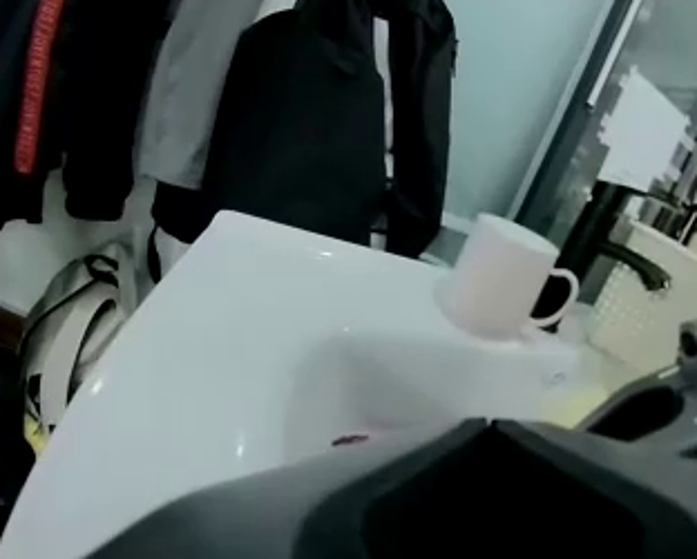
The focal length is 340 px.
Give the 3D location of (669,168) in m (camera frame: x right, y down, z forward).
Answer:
(1.339, -0.485, 0.955)

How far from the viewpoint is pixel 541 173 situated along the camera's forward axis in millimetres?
980

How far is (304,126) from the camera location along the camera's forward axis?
35.8cm

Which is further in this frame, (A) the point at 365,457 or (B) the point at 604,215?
(B) the point at 604,215

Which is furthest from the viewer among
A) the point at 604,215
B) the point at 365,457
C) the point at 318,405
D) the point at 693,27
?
the point at 693,27

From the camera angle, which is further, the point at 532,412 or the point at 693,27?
the point at 693,27

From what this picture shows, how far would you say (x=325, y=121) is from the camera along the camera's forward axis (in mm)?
357

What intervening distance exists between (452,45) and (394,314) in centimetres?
45.5

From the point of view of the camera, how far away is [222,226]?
30.9 centimetres

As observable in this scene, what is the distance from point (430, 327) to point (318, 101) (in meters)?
0.263

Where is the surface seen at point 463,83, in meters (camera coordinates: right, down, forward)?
(0.325, -0.622, 0.917)

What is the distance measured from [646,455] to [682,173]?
171.5 centimetres

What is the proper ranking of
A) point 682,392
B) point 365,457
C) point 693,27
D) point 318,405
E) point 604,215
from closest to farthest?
point 365,457
point 682,392
point 318,405
point 604,215
point 693,27

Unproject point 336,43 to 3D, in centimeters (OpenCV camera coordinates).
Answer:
(-2.9, -25.1, 32.9)

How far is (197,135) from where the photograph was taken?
0.407 metres

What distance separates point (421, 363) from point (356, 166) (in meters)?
0.241

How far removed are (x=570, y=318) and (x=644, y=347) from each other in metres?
0.103

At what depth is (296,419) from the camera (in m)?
0.201

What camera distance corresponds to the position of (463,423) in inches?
3.91

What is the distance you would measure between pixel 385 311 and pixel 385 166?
0.769ft

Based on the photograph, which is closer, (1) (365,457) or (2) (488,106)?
(1) (365,457)

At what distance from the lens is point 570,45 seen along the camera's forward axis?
81.7cm

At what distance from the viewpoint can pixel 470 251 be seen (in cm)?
27.6
